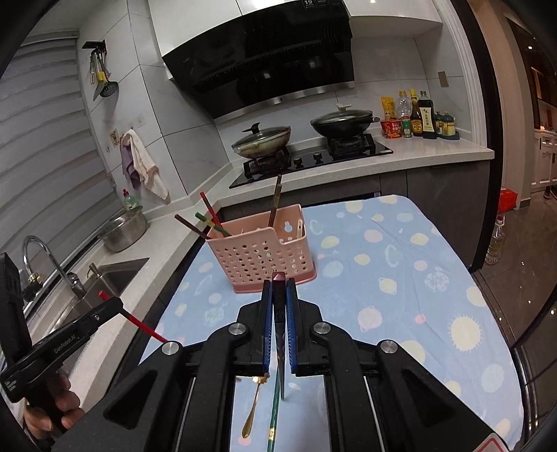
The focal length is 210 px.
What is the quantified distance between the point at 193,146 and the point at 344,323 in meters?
1.062

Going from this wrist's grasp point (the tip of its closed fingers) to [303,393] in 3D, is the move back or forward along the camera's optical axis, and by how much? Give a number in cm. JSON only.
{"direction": "forward", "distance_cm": 11.0}

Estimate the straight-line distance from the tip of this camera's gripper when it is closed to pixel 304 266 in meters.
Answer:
0.291

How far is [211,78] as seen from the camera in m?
0.850

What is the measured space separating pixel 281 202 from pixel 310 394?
72.5 centimetres

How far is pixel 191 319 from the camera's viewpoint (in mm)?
414

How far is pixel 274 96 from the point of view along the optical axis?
1.056 metres

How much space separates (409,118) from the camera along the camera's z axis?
93.6 centimetres

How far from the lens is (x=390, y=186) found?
769mm

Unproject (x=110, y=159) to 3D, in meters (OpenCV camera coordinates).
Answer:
(-0.906, -0.399, 0.835)

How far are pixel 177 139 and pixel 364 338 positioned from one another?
1.034 meters

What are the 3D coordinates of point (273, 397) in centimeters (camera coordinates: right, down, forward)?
(-0.9, 23.5, 24.2)

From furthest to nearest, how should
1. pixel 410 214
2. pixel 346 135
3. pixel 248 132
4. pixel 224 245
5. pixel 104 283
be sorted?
pixel 248 132, pixel 346 135, pixel 104 283, pixel 410 214, pixel 224 245

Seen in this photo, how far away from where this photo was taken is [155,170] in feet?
2.750

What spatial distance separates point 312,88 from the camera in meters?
1.008

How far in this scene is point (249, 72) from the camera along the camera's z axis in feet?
2.960

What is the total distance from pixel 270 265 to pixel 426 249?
1.097 ft

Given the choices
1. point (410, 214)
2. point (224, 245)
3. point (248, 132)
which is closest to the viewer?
point (224, 245)

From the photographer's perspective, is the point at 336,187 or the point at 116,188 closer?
the point at 336,187

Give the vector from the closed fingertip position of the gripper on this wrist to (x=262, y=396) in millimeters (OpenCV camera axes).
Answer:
(-27, 200, 119)

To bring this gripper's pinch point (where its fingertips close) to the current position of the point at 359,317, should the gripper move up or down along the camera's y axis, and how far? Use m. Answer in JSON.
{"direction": "down", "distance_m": 0.101}

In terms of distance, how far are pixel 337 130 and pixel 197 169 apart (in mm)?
708

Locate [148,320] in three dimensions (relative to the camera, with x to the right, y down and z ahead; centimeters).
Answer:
(-32.9, 21.7, 43.6)

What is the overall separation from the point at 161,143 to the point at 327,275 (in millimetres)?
856

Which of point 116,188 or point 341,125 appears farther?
point 116,188

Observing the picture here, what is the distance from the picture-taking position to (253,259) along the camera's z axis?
0.401m

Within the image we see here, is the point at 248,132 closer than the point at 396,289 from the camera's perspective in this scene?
No
